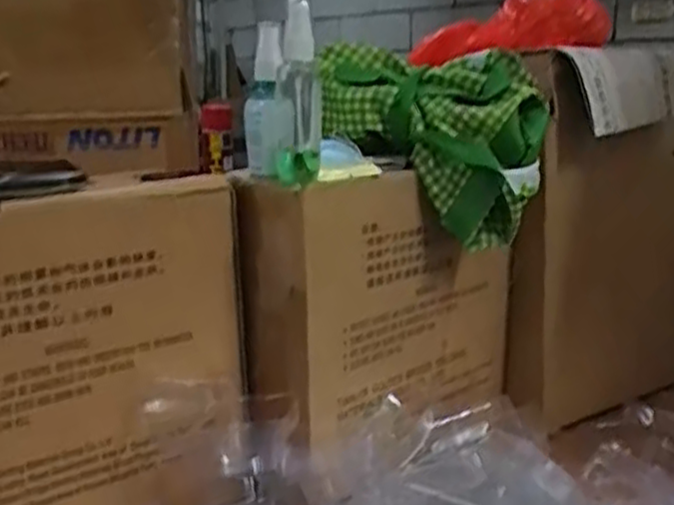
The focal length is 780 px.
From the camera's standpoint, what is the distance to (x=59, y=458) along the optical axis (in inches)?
22.60

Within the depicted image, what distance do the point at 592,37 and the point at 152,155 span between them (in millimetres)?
472

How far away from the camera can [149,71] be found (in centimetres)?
82.5

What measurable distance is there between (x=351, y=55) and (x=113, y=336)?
1.102 ft

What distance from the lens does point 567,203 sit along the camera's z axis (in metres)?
0.787

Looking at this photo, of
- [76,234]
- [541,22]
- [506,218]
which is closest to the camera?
[76,234]

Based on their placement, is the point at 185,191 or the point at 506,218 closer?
the point at 185,191

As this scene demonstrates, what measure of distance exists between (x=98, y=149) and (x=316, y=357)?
0.344 meters

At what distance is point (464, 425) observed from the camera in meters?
0.681

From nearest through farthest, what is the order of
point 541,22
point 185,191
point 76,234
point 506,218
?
point 76,234 < point 185,191 < point 506,218 < point 541,22

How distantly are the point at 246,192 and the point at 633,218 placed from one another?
483mm

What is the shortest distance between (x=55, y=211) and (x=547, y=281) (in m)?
0.473

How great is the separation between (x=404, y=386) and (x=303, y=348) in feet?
0.481

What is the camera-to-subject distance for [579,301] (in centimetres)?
84.3

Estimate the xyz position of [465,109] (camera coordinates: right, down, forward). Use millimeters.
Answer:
(107, -119, 647)

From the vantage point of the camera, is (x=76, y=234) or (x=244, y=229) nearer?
(x=76, y=234)

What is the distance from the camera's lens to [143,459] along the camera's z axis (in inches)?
24.19

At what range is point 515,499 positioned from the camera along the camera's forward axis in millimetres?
570

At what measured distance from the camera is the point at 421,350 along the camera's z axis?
2.338 ft

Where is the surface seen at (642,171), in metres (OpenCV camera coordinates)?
(0.337, -0.090, 0.855)

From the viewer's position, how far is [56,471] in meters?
0.574

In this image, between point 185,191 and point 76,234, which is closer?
point 76,234

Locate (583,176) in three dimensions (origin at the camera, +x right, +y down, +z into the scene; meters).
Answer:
(0.251, -0.078, 0.790)
